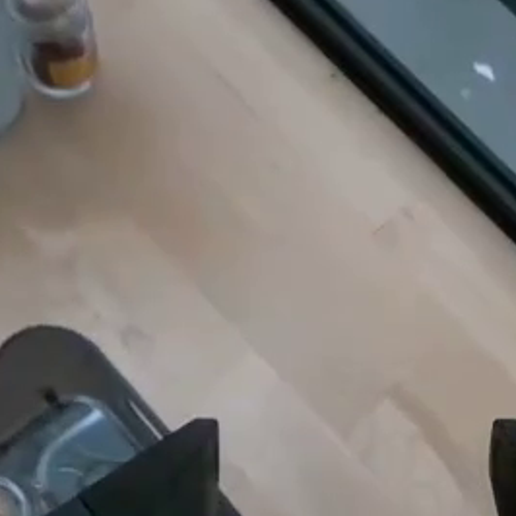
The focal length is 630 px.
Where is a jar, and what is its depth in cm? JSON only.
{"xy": [55, 30], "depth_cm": 30.3}
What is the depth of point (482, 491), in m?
0.322
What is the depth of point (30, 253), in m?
0.318
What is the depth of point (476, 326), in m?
0.348
